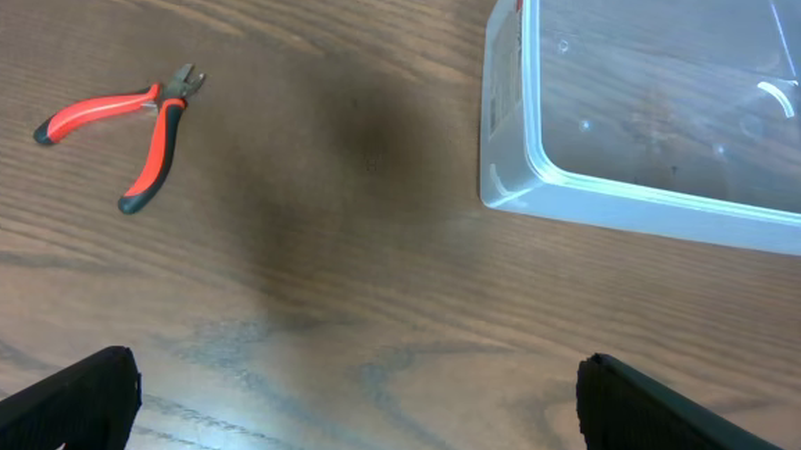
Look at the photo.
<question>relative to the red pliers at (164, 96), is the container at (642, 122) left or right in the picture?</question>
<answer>Right</answer>
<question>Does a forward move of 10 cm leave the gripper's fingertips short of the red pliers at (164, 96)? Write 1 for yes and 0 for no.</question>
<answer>1</answer>
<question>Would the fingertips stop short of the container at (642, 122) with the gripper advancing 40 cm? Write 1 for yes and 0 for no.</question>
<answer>0</answer>
